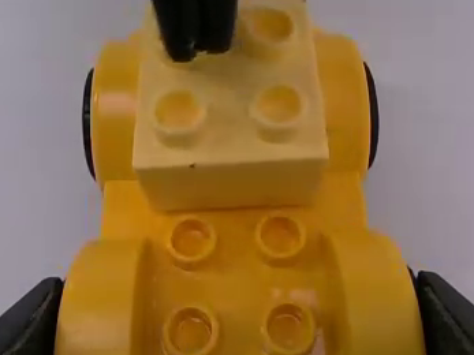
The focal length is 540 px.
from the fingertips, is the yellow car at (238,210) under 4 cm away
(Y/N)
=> Y
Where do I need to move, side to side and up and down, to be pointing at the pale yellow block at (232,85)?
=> 0.2 cm to the left and 3.8 cm up
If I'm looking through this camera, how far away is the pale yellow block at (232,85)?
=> approximately 8.9 cm
